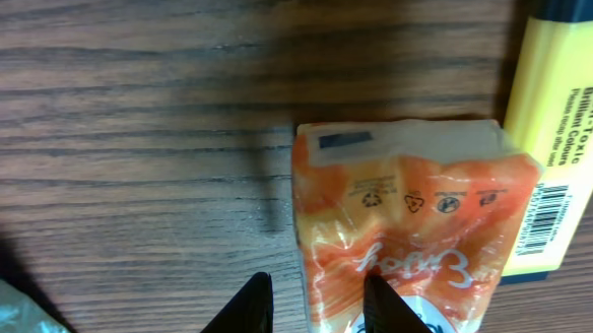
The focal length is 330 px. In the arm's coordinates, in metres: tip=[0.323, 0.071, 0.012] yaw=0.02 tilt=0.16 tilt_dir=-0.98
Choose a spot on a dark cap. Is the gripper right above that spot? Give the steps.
Dark cap: at (572, 5)
Going straight down, the gripper lands at: (321, 290)
Offset right in the picture ≈ 0.047 m
Offset up in the picture ≈ 0.073 m
Picture right, in the arm's axes = (cos(yaw), sin(yaw)) = (cos(0.02), sin(0.02)) = (1.000, 0.020)
Picture up, in the arm's axes = (-sin(yaw), cos(yaw)) = (-0.020, 1.000)
Move = offset right × picture right + offset up × picture up = 0.047 × (1.000, 0.020) + 0.073 × (-0.020, 1.000) = (0.046, 0.074) m
New position = tip + move = (0.323, 0.071) + (0.046, 0.074) = (0.369, 0.145) m
Length of the move = √(0.046² + 0.074²) = 0.087 m
Lined up (within 0.02 m)? 0.087 ≥ 0.02, so no
